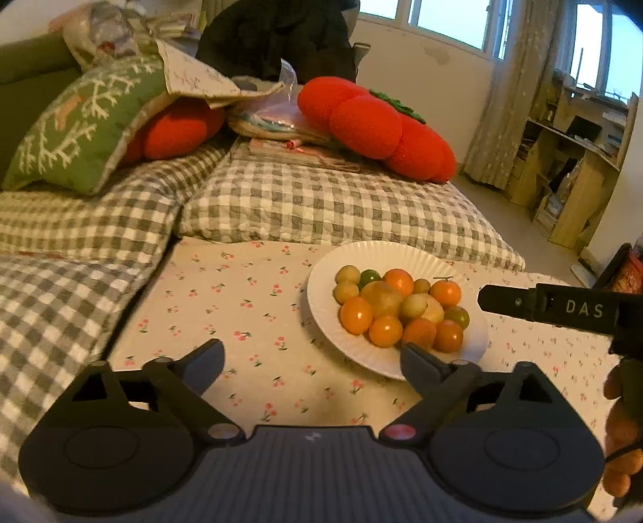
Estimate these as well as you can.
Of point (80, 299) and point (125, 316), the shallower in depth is point (80, 299).
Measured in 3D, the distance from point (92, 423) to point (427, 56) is 242 cm.
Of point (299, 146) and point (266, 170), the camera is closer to point (266, 170).
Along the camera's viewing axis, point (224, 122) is 57 cm out.
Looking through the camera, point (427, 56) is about 162 cm away.
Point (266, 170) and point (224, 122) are 24 cm apart.
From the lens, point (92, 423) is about 5 cm away.
